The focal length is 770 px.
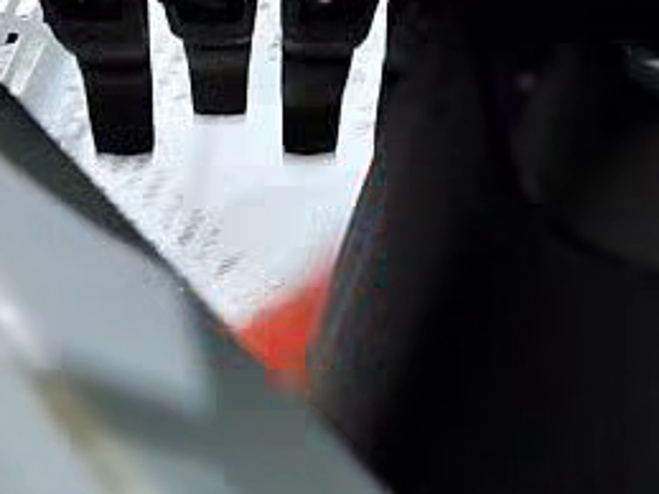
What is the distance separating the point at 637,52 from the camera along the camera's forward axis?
6.3cm

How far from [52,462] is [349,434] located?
0.108ft

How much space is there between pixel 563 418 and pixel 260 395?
26 mm

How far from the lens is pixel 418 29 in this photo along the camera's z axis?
81 mm

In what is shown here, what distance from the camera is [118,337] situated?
0.067 meters

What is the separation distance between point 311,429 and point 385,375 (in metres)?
0.010

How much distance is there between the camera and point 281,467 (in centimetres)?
6.6

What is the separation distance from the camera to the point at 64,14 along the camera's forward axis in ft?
0.342

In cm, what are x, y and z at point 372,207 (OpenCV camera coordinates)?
(0.5, -0.4, 8.0)

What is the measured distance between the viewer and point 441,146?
73 millimetres

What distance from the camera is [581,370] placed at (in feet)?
0.225

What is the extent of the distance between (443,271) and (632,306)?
1.6cm

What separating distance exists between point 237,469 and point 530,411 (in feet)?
0.085

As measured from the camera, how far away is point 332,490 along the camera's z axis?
0.067 meters

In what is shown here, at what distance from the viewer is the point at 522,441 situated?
0.072 metres

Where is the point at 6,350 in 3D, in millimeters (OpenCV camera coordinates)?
(-27, 9, 63)

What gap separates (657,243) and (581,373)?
1.3 centimetres

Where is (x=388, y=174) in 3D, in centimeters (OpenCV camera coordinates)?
(0.6, -0.7, 7.7)
